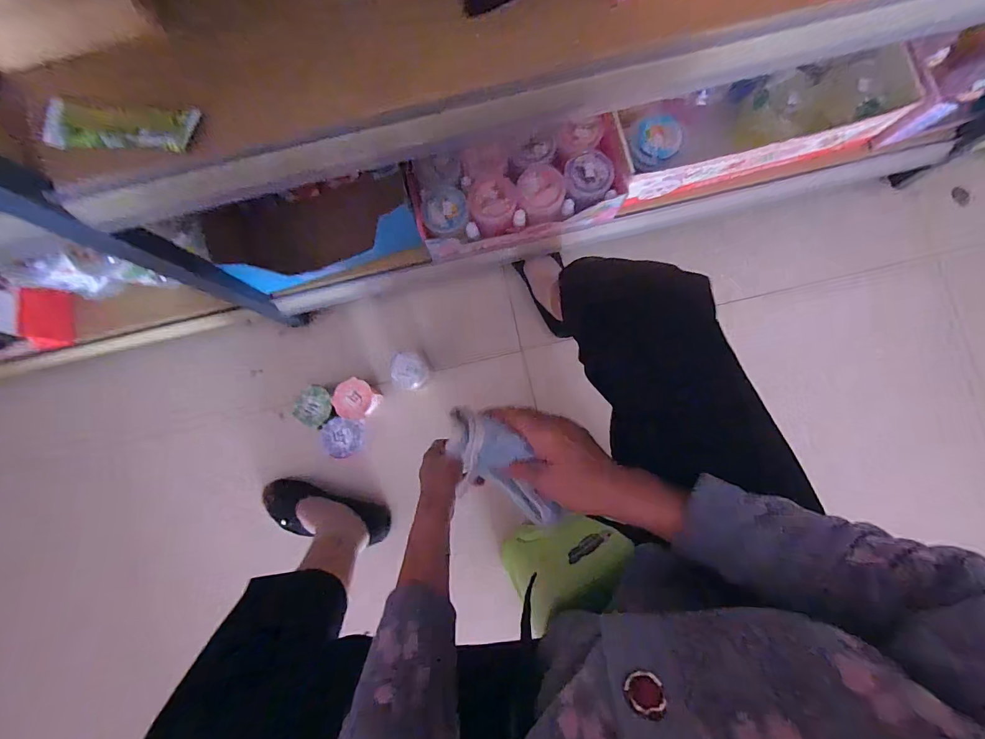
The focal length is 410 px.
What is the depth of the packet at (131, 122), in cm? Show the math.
Edge pixels: (43, 123), (196, 134)
Real span ≈ 13.2 cm
Apparent span = √((196 - 43)² + (134 - 123)²) = 153 px
Distance = focal length · real span / apparent span = 410 · 13.2 / 153 = 35.4 cm
